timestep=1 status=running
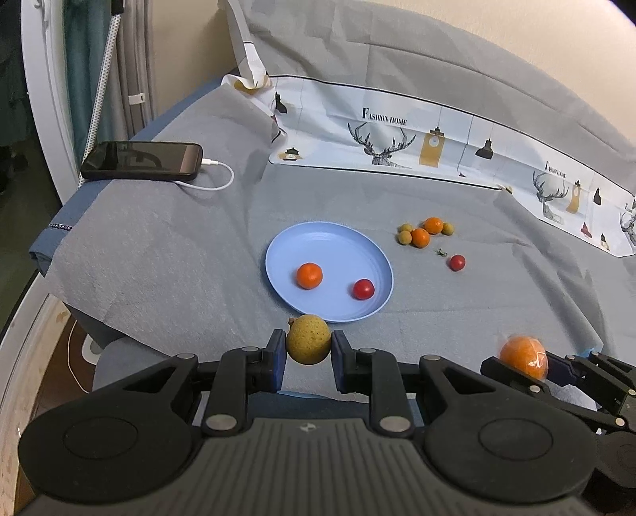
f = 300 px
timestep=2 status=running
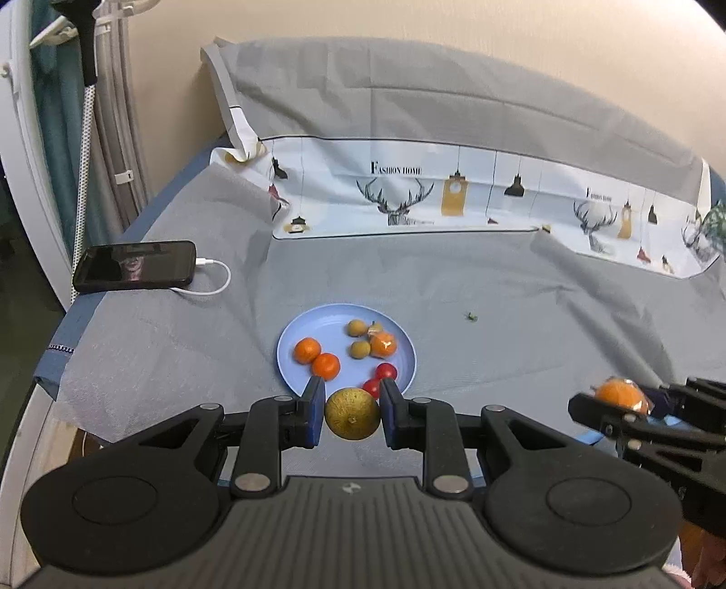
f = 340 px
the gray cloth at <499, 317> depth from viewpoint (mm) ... 586
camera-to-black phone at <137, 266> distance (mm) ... 343
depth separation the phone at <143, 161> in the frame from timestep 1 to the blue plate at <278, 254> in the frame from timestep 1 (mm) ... 143
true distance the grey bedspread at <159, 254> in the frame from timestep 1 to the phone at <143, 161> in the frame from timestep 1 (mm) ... 136
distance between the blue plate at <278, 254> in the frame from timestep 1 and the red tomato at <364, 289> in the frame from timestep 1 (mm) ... 140
